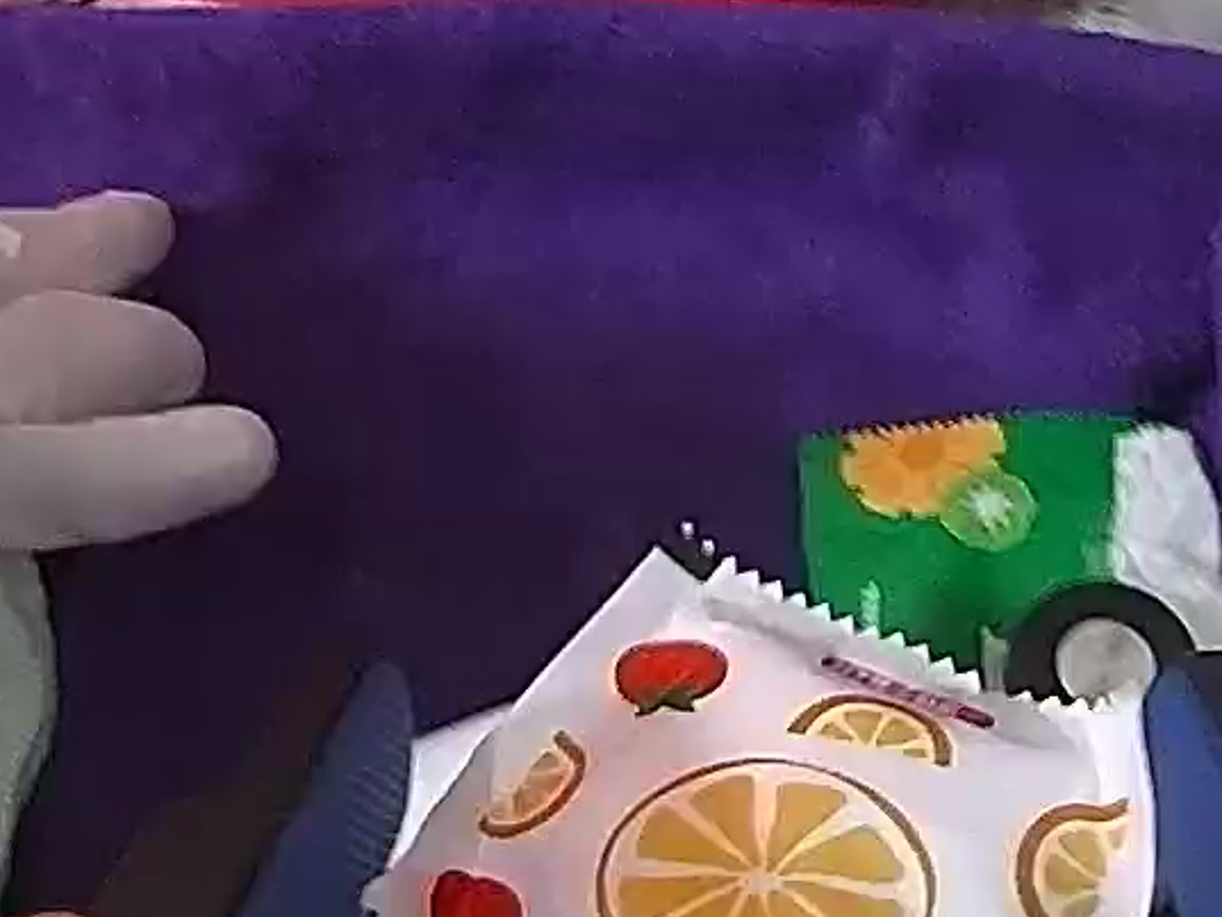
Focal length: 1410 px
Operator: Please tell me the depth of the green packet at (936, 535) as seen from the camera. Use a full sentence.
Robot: The camera's distance to the green packet at (936, 535) comes out to 18.0cm.
